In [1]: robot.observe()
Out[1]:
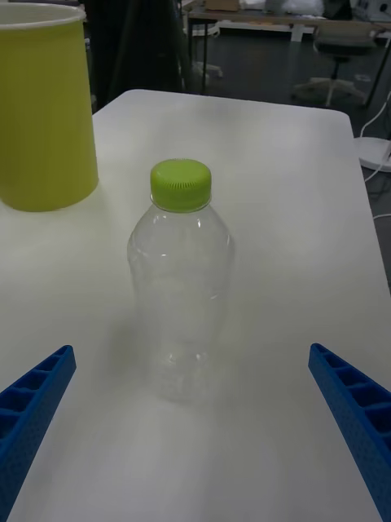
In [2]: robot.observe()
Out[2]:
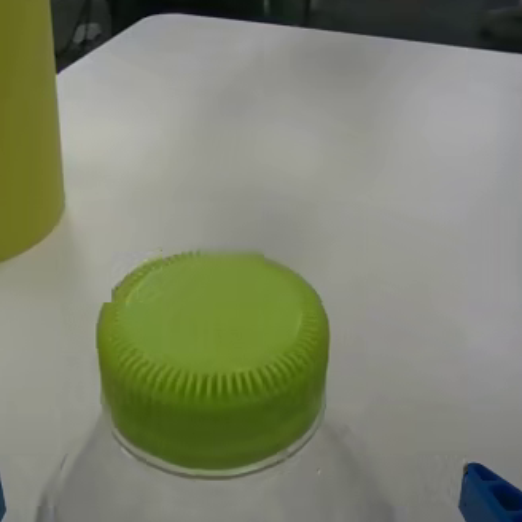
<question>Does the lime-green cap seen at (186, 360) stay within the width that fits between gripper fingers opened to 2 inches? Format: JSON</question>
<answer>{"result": true}</answer>
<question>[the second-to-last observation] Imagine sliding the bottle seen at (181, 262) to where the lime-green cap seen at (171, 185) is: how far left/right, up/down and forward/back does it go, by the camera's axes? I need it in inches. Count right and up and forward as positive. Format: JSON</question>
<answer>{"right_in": -0.2, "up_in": 1.4, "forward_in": -0.8}</answer>
